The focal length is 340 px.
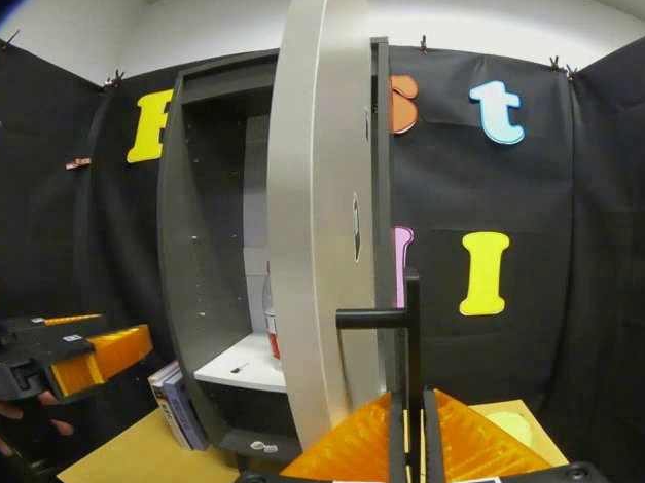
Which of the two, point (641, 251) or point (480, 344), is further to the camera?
point (480, 344)

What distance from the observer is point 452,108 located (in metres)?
0.986

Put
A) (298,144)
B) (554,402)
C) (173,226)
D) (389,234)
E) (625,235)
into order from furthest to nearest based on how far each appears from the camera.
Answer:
(554,402)
(625,235)
(173,226)
(389,234)
(298,144)

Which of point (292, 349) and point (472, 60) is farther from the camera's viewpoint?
point (472, 60)

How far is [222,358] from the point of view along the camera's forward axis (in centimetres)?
64.8

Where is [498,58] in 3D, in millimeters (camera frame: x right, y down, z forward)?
(620, -817, 950)

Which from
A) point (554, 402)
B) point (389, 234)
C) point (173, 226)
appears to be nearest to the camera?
point (389, 234)

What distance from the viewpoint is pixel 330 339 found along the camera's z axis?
0.422 ft

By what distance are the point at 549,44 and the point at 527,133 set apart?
0.603 meters

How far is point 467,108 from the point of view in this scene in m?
0.977

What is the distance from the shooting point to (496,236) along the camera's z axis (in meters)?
0.992

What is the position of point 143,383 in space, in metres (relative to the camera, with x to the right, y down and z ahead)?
(-0.739, 0.601, 1.045)

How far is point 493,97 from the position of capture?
953 millimetres

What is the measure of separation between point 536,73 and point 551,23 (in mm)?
496

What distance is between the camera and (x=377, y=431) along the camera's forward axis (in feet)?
0.327

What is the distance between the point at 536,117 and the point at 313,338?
1.251m

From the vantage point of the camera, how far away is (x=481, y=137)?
976 millimetres

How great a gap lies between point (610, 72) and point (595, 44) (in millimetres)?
630

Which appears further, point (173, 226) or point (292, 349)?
point (173, 226)

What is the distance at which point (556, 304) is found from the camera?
0.961 metres

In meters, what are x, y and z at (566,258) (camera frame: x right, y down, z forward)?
(0.864, 0.071, 0.946)

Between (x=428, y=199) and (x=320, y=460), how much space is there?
3.372 feet

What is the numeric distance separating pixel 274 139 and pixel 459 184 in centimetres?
101.8
